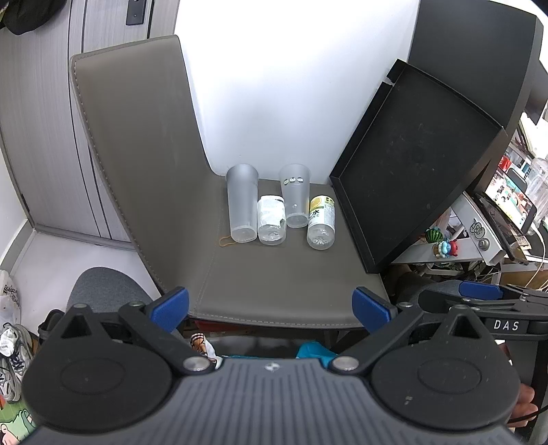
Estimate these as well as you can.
teleop here, will the cup at (294, 175) fit between the pads at 100 mm open?
=> yes
What's the camera's distance to the cup at (294, 175)? Use millimeters.
=> approx. 616 mm
How far into the scene is the grey chair seat, counting from the camera? Use millimeters.
=> approx. 268 mm
